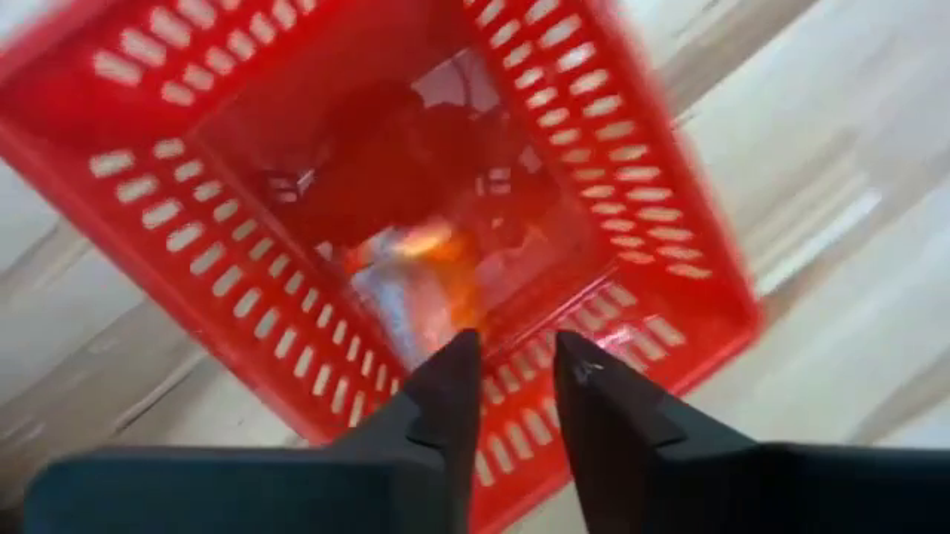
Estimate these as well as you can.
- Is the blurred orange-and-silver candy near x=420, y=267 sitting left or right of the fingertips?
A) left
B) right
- A) left
